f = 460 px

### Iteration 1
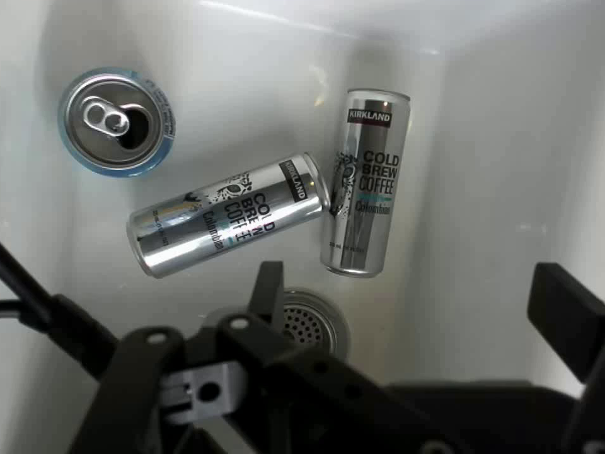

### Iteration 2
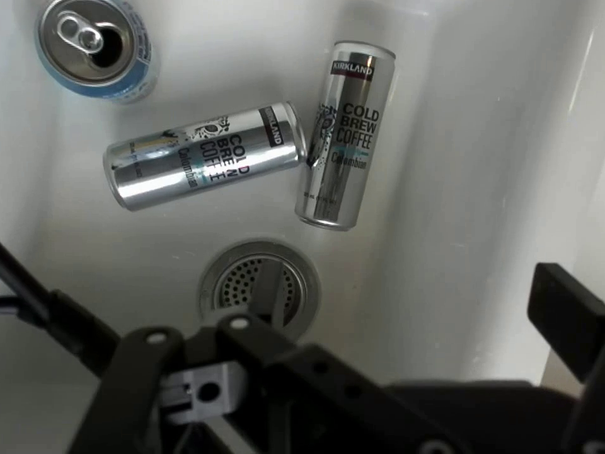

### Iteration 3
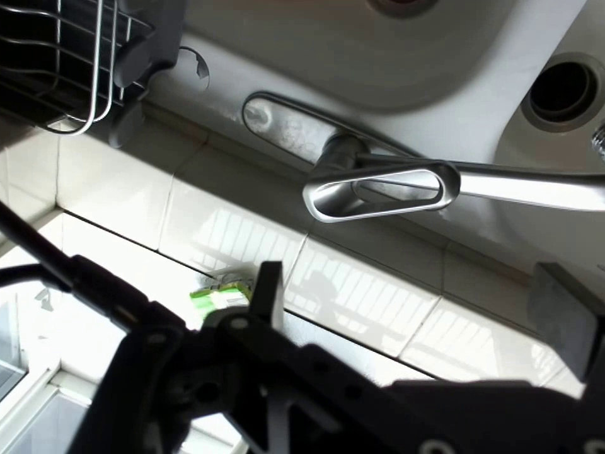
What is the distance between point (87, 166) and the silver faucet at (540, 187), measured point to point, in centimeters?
40.6

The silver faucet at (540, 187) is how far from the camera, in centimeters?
28.4

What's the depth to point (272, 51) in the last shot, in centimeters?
42.6

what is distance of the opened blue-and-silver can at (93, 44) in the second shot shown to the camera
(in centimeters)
29.1

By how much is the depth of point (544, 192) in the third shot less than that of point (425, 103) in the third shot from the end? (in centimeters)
14.4

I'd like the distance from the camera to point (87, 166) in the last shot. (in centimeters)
46.6

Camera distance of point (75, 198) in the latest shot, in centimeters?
49.4

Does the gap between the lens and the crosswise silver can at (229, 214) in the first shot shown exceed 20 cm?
Yes

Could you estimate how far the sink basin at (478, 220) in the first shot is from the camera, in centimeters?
36.3

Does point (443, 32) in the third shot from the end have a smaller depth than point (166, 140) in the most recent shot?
Yes

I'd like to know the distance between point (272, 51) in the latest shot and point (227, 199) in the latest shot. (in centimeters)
14.4

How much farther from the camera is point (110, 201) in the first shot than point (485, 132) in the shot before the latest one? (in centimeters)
5.3

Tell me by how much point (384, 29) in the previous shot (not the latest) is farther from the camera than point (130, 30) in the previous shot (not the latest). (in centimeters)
12.8

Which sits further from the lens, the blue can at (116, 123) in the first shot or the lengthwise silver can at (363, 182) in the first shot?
lengthwise silver can

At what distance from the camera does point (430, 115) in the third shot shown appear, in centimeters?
41.2

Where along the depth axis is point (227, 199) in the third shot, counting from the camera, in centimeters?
44.6

